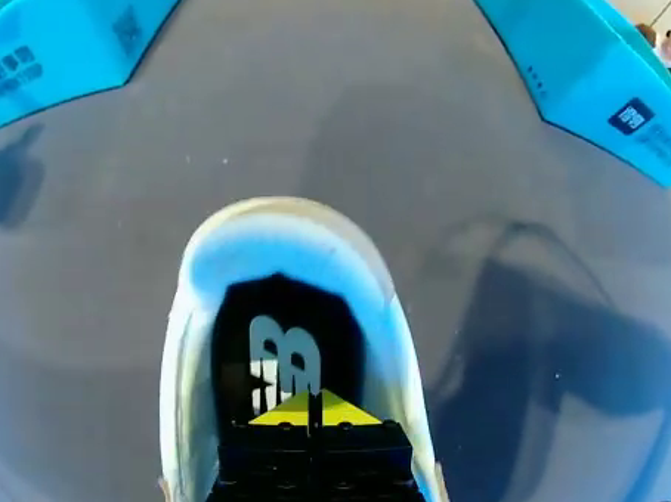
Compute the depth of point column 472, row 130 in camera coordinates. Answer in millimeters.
230
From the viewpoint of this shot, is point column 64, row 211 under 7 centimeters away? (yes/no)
No.
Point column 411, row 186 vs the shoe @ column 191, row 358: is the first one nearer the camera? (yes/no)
No.
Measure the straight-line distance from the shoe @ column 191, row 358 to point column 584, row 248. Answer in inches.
12.0
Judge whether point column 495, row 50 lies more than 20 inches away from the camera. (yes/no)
No.
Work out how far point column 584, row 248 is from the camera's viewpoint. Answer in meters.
0.216
